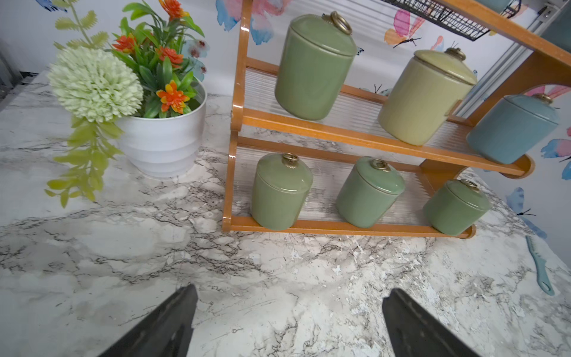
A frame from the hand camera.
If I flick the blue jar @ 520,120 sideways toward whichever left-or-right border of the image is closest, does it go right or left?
right
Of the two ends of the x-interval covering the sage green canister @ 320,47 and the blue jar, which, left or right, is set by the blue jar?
right
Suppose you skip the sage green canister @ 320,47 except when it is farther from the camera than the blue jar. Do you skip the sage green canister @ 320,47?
yes
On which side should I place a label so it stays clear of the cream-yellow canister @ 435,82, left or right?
left
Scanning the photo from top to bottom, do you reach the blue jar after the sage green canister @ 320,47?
yes
